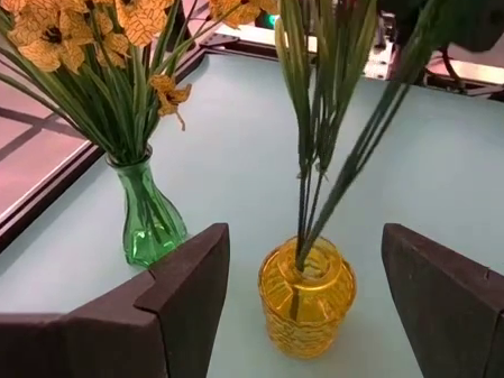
**If the photo is flipped horizontally, on which side of the green vase near (154, 228) would the yellow vase near (309, 297) appear: right or left?**
left

**If I drag the yellow vase near (309, 297) straight away from the green vase near (154, 228), which way does it move in the image, left or right?**
right

**In a NumPy image array indexed as img[row, col] with row 0 at the top, is the row index of the yellow vase near (309, 297) smaller than that of the green vase near (154, 228)?**
no

